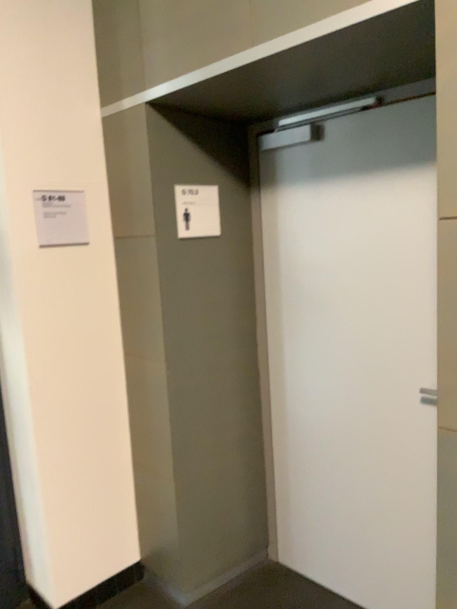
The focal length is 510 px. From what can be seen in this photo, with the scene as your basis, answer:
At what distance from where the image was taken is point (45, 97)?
1.95m

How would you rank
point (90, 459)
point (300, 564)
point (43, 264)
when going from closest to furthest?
point (43, 264), point (90, 459), point (300, 564)

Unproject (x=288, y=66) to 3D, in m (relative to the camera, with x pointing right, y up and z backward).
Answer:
(0.18, 0.70, -1.55)

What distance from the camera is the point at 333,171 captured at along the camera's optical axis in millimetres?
1966

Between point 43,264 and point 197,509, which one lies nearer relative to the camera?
point 43,264

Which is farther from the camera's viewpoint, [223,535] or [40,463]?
[223,535]

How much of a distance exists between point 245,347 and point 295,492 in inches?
27.8

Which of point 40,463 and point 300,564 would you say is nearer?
point 40,463

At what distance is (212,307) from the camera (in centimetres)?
218

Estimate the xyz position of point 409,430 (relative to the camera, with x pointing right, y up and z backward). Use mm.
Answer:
(666, -486, -1873)

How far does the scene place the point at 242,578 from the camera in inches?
92.4

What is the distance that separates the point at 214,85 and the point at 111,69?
0.56 m

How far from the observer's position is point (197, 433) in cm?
218

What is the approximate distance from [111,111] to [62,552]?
1830 mm

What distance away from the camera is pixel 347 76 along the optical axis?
1.65 m

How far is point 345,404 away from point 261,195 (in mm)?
956

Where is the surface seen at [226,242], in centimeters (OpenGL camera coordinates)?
(-1, 24, -219)

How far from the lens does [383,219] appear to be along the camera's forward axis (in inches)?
72.2

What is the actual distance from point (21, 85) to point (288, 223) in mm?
1158

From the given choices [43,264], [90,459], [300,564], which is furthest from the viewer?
[300,564]

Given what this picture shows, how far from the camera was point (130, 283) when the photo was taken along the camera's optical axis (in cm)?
222

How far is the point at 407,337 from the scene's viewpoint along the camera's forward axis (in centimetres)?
183

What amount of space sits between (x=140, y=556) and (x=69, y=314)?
3.92 feet
